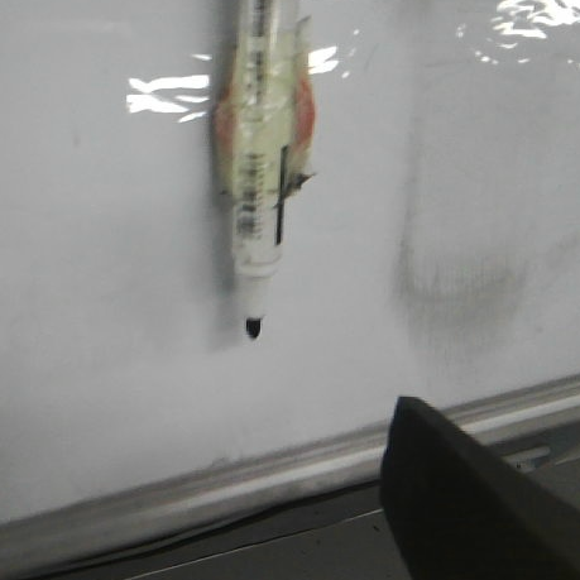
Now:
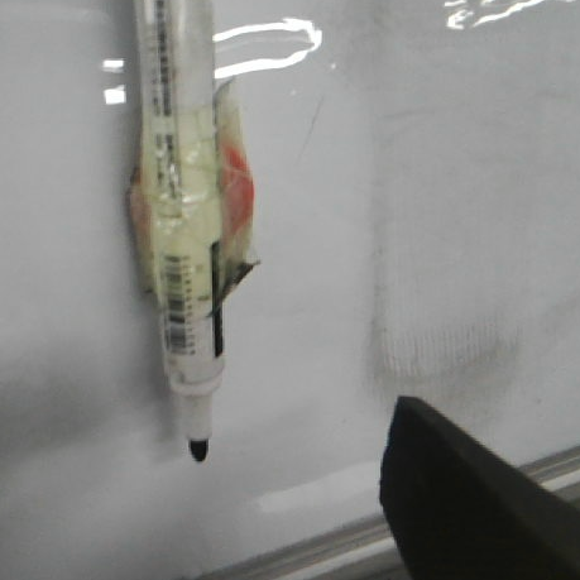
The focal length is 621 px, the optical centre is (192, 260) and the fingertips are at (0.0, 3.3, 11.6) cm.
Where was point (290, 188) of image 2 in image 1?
[343, 119]
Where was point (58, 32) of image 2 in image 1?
out of view
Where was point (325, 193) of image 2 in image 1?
[371, 126]
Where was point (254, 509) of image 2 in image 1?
[291, 403]
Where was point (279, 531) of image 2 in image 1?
[310, 424]
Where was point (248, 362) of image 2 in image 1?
[297, 267]
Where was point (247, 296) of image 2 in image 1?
[300, 213]
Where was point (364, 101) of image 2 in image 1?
[410, 50]
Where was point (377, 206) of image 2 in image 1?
[413, 141]
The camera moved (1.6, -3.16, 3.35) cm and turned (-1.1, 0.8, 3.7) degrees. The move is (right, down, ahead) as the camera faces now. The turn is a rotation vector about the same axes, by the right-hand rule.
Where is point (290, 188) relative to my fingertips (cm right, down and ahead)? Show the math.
Same point in image 1: (343, 119)
Lens distortion: small
Without the rotation = (343, 119) rotated by (1.1, -0.8, -3.7) degrees = (325, 98)
Shift in y = 98 - 188 = -90 px
Pixels from centre = 98 - 260 = -162 px
Depth = (focal length · move down - pixels from centre · move ahead) / shift = (621 · (-3.16) - (-162) · 3.35) / (-90) = (-1962.36 - (-542.7)) / (-90) = -1419.66 / (-90) = 15.8 cm
Right of the camera = (x - centre x) · depth / focal length = (290 - 192) · 15.8 / 621 = 2.5 cm
Down from the camera = (y - centre y) · depth / focal length = (188 - 260) · 15.8 / 621 = -1.8 cm
From the fingertips = (right, down, depth) - fingertips = (2.5, -1.8, 15.8) - (0.0, 3.3, 11.6) = (2.5, -5.1, 4.2) cm
Between the fingers? no
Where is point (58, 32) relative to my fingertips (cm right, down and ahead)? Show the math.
Same point in image 1: out of view, so can't triangulate
Estimated depth ≈ 13.7 cm
Right of the camera = (x - centre x) · depth / focal length = (58 - 192) · 13.7 / 621 = -3.0 cm
Down from the camera = (y - centre y) · depth / focal length = (32 - 260) · 13.7 / 621 = -5.0 cm
From the fingertips = (right, down, depth) - fingertips = (-3.0, -5.0, 13.7) - (0.0, 3.3, 11.6) = (-3.0, -8.3, 2.1) cm
Between the fingers? no
